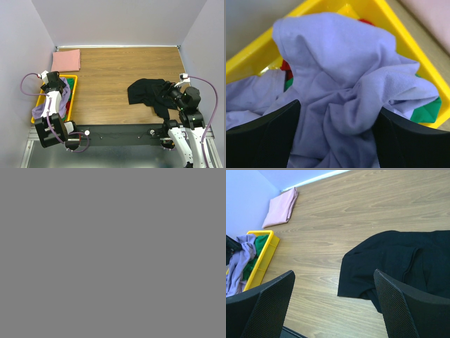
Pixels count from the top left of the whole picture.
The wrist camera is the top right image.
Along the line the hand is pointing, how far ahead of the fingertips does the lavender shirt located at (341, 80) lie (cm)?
0.8 cm
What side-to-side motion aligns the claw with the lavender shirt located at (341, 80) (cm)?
right by 0.9 cm
